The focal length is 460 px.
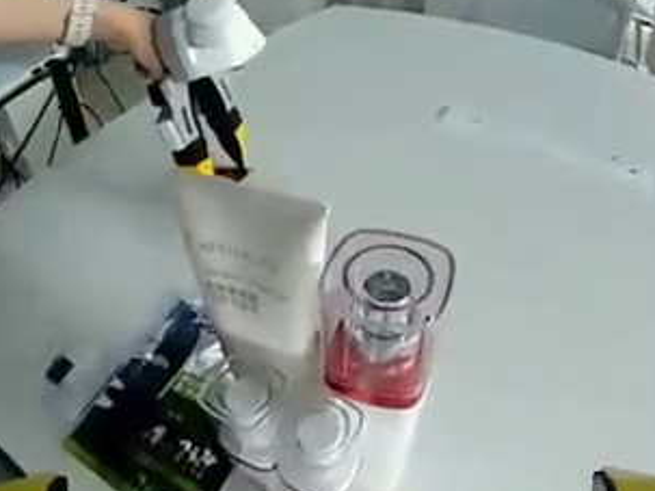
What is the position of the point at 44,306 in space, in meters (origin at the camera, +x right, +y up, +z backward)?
(-0.250, -0.049, -0.345)

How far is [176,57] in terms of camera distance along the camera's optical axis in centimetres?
33.1

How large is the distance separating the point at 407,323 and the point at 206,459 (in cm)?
17.9

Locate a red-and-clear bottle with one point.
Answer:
[381,332]

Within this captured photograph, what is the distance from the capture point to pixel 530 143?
522mm

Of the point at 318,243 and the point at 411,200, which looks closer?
the point at 318,243

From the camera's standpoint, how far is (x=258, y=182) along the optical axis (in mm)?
465

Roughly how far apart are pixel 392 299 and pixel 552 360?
22.2 cm

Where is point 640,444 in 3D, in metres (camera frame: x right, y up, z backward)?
(0.212, -0.130, -0.233)

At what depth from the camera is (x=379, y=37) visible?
33.58 inches

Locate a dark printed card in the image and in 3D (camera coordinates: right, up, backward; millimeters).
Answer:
(154,420), at (-112, -111, -263)

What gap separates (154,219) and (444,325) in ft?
0.942

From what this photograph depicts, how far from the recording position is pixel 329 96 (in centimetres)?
62.3

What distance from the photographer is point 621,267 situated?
0.359 metres

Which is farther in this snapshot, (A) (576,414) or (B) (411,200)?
(B) (411,200)

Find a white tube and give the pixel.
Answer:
(256, 271)

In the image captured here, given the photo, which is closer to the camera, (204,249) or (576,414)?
(204,249)

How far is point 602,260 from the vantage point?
36.6 cm

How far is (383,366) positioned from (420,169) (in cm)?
35.9

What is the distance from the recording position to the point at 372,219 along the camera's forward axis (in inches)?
16.26
